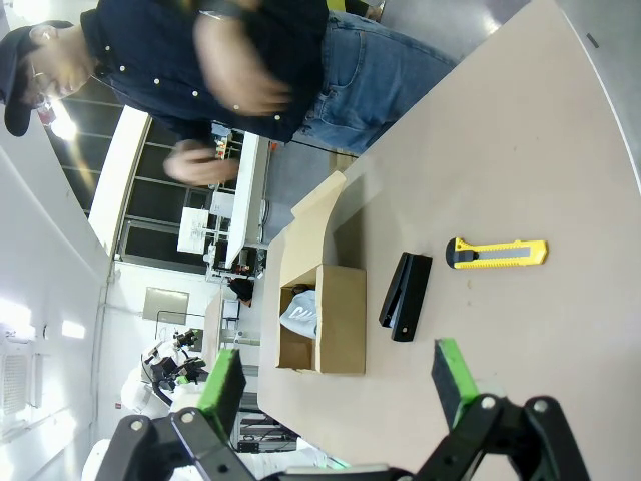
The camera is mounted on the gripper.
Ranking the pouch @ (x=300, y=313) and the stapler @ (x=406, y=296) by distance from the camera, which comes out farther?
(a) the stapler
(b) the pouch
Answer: b
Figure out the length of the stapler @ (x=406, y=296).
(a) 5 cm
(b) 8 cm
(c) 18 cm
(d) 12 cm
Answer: d
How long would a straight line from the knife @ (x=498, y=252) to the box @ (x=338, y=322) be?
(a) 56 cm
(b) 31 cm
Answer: b
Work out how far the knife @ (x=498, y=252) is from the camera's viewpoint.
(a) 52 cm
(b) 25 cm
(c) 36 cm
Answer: c
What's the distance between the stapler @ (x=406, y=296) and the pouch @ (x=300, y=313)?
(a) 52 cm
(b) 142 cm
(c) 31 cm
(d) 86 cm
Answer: c
